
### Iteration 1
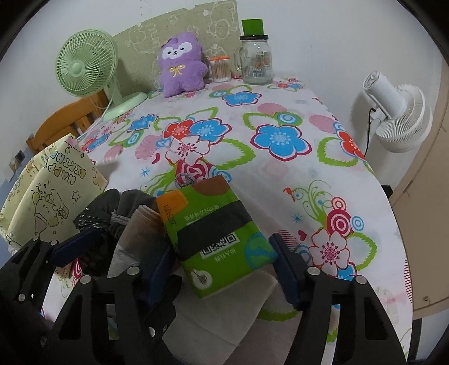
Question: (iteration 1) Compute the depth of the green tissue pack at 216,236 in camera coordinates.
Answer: 9.8 cm

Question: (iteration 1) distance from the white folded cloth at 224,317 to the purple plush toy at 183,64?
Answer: 51.6 cm


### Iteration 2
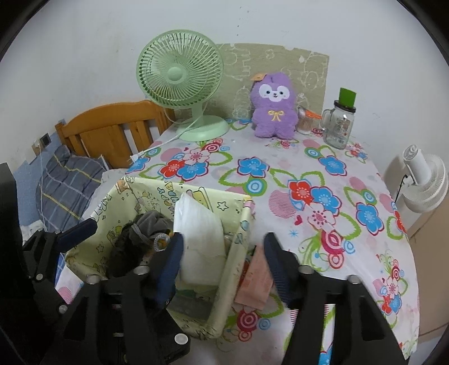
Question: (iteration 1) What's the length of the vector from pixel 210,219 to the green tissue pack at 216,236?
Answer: 1.2 cm

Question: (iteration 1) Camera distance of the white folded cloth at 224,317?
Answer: 8.8 cm


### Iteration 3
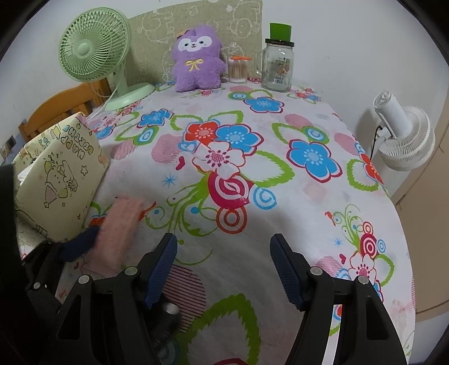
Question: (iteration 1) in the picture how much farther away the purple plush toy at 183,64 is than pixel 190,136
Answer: 10.9 cm


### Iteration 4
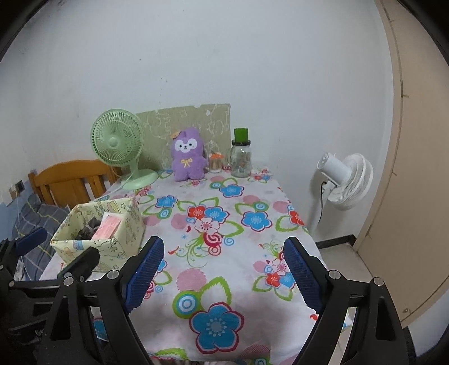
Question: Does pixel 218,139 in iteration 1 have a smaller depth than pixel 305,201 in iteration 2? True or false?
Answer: True

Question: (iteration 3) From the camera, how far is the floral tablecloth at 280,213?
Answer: 16.1 cm

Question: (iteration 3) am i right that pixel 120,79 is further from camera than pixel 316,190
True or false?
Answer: True

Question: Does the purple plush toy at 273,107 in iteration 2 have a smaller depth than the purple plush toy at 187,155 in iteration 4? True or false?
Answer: True

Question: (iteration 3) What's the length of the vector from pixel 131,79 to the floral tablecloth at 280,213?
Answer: 66.0 cm

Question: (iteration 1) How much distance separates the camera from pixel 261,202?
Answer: 16.2 cm

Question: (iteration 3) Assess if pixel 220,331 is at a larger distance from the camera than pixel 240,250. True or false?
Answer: False

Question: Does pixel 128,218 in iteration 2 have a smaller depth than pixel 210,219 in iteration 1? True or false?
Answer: False

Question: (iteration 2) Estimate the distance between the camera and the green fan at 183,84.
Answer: 33.7 cm

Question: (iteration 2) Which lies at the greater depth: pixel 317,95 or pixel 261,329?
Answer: Pixel 317,95

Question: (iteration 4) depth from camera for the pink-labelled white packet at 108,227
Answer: 31.1 cm

